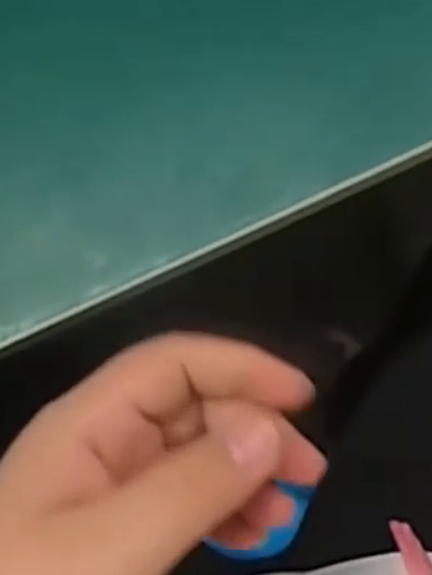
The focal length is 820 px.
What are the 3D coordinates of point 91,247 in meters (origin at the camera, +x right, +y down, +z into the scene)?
(-0.047, -0.015, 0.304)

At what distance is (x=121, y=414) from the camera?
0.25 m

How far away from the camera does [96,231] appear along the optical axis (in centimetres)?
30.6

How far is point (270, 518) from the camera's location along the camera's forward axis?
27.0cm

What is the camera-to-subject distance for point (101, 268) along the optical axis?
0.30m

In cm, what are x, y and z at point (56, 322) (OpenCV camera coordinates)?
(-5.8, 1.2, 29.9)

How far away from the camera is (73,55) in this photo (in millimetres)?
316

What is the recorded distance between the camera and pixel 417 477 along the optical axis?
531mm

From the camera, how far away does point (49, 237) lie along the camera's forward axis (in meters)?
0.30

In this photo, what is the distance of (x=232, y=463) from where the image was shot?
240 millimetres

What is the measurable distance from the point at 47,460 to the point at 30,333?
0.07m

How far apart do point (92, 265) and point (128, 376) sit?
0.06 metres

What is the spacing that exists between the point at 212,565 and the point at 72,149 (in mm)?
283

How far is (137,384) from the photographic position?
25.5 centimetres

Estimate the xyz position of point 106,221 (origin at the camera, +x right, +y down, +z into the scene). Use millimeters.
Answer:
(-42, -25, 309)
